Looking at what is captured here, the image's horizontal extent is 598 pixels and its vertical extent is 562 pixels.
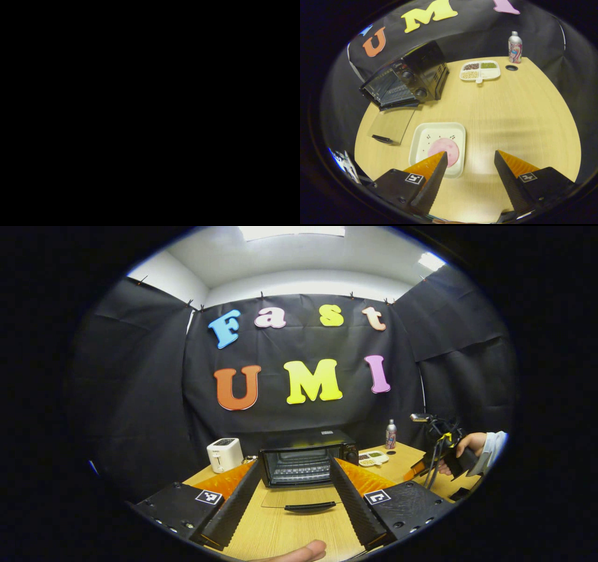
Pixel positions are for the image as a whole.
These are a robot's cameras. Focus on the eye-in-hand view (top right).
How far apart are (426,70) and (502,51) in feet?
1.643

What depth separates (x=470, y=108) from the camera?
0.275 m

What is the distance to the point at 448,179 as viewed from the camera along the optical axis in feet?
0.585

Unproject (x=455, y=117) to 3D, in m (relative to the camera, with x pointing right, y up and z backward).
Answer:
(0.017, -0.018, -0.275)

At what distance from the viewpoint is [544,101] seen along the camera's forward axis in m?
0.192

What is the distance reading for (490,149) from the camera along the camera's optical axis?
0.189 m

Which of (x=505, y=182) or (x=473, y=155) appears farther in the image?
(x=473, y=155)

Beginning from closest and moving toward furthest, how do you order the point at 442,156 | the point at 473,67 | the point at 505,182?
1. the point at 505,182
2. the point at 442,156
3. the point at 473,67

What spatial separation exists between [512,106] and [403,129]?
36.0 cm

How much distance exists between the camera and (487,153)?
0.186 meters

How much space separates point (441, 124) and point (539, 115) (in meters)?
0.266

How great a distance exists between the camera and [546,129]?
0.151 metres

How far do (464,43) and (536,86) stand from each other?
477mm

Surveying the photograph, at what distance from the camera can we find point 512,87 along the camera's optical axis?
26.5 cm

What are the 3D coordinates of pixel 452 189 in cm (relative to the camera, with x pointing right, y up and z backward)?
(-0.5, -19.5, -16.0)

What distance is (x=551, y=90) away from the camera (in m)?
0.194

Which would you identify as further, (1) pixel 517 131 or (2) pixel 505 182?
(1) pixel 517 131
